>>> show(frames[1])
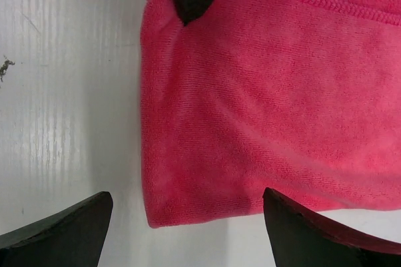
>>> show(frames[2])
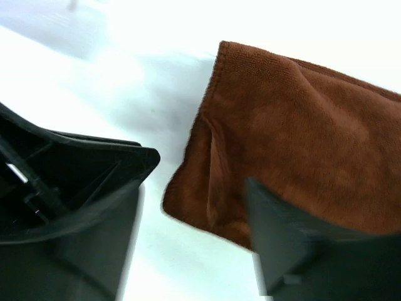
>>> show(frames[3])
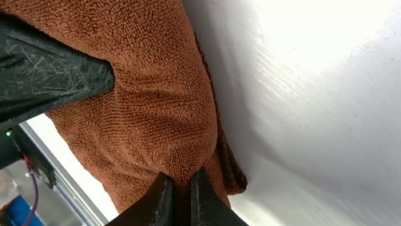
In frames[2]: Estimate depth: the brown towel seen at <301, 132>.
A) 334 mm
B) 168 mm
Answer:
B
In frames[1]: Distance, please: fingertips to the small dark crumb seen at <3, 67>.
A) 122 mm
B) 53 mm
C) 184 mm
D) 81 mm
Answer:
A
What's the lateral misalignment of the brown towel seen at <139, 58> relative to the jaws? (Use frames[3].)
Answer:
Left by 16 mm
